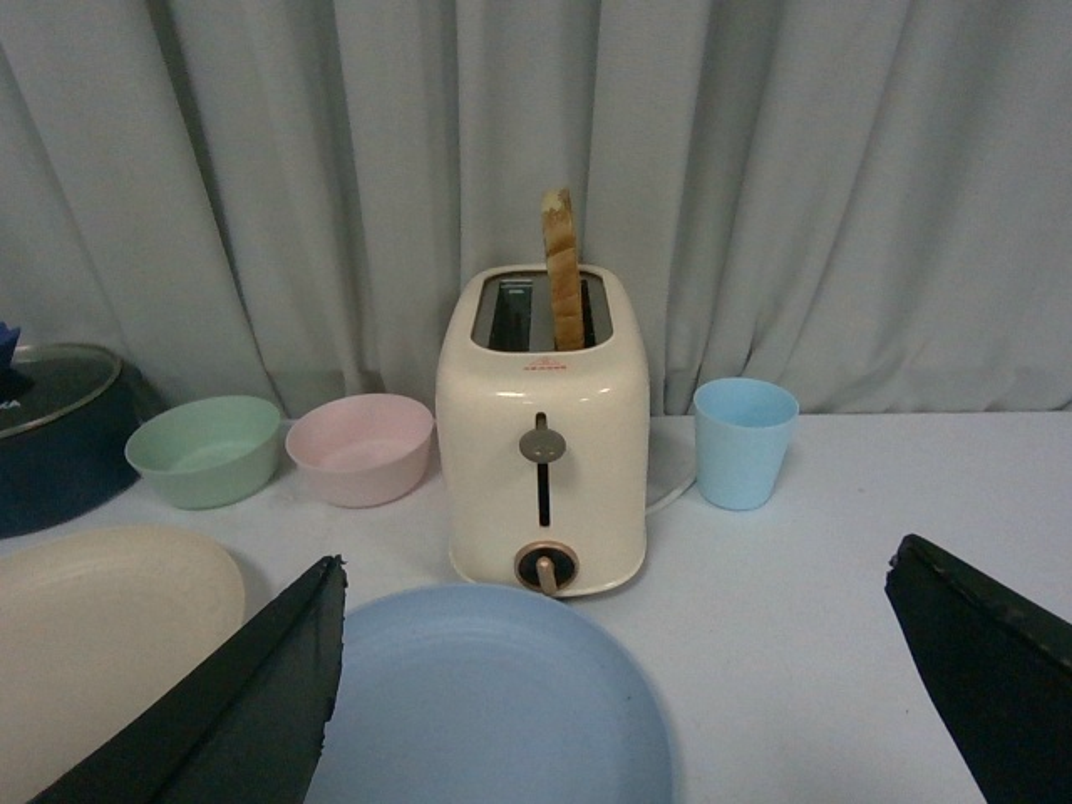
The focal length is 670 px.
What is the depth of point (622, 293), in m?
0.485
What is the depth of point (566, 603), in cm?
43.4
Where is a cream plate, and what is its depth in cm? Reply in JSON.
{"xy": [113, 612], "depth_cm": 43.4}
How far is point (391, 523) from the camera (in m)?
0.507
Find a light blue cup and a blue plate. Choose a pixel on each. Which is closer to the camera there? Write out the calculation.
Light blue cup: at (727, 456), depth ≈ 48.2 cm
Blue plate: at (486, 694), depth ≈ 37.0 cm
Depths: 37.0 < 48.2
Answer: blue plate
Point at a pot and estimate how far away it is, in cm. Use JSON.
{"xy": [69, 419], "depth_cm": 49.3}
